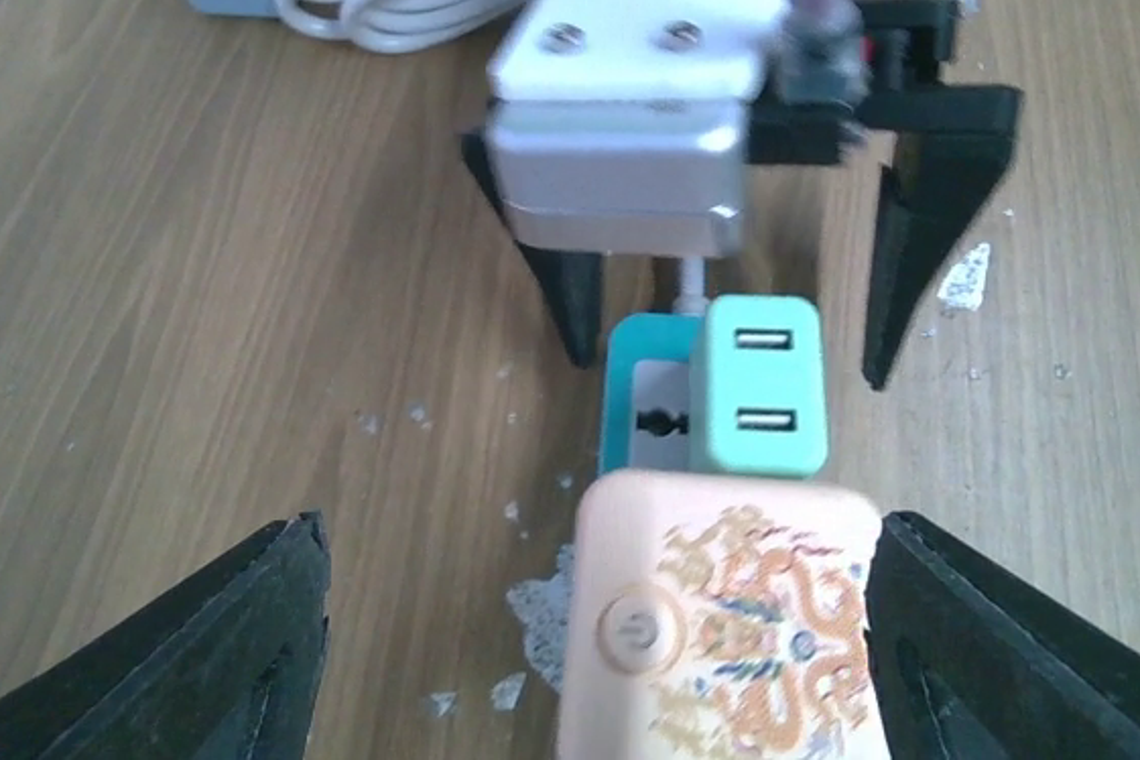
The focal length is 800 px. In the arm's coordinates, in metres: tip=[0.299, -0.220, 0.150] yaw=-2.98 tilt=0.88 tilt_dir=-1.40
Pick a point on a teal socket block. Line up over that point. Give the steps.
Teal socket block: pixel (756, 358)
Where the gripper would land: (601, 593)
Offset right in the image ≈ 0.034 m
Offset up in the image ≈ 0.048 m
Image right, in the arm's axes = (cos(yaw), sin(yaw)) = (cos(-2.98), sin(-2.98)) = (-0.987, -0.161)
Image up, in the arm's axes = (-sin(yaw), cos(yaw)) = (0.161, -0.987)
Move = offset right · image right + offset up · image up = 0.034 · (-0.987, -0.161) + 0.048 · (0.161, -0.987) = (-0.026, -0.053) m
Target = tip + move = (0.299, -0.220) + (-0.026, -0.053) = (0.273, -0.273) m
Length of the move = √((-0.026)² + (-0.053)²) = 0.059 m
Already lined up (within 0.02 m)? 0.059 ≥ 0.02, so no
